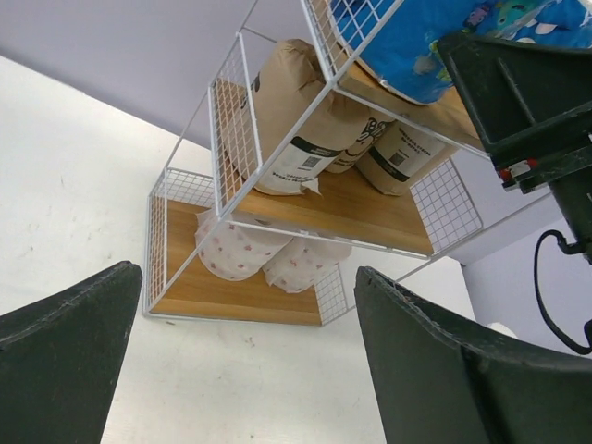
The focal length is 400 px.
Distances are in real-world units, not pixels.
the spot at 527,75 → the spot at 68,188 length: 55.8 cm
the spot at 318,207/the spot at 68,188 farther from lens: The spot at 68,188
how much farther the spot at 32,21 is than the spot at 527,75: 33.9 cm
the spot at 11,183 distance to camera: 50.6 cm
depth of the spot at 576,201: 23.5 cm
